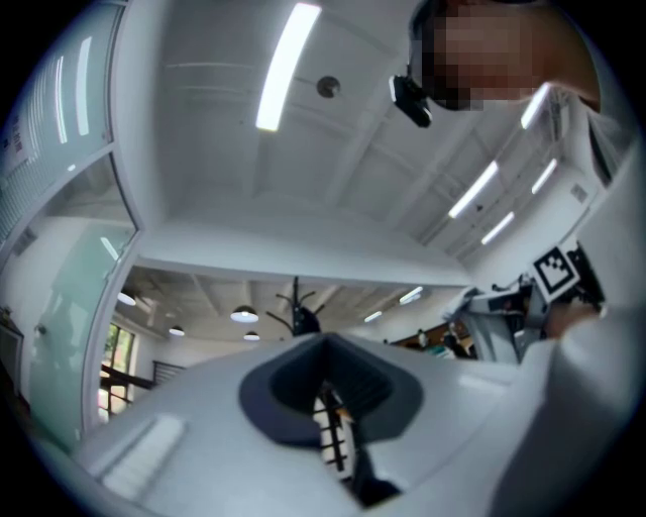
Is the spot at x=363, y=304 more than 4 m from where the picture was taken? Return a boolean. true
Given the spot at x=353, y=186 and the spot at x=339, y=309, return the one farther from the camera. spot at x=339, y=309
Find the real distance, not the image one, between the spot at x=353, y=186 and the spot at x=254, y=190. I need it in metres. Digits only. 1.73
What distance is the spot at x=370, y=240 from the camera at (metres)? Digits only. 2.77
Can you see whether the spot at x=242, y=309 or the spot at x=254, y=190 is farther from the camera? spot at x=242, y=309
What's the camera depth reading for the spot at x=306, y=239 (metres)? Digits only. 2.15
how far away is the spot at x=363, y=304 from the spot at x=306, y=239
I need it in metres. Digits only. 5.31
